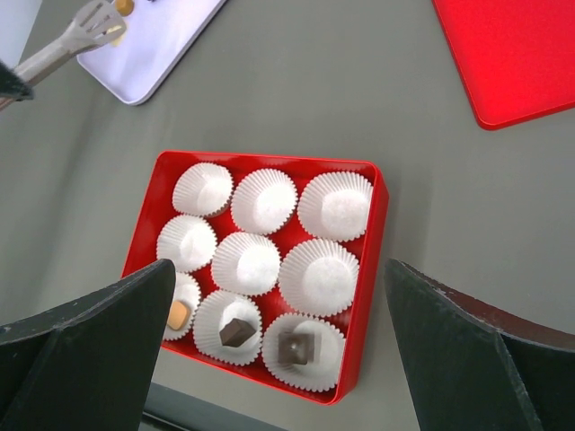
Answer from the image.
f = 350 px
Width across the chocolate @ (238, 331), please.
31 mm
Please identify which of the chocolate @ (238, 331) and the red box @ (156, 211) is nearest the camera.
The chocolate
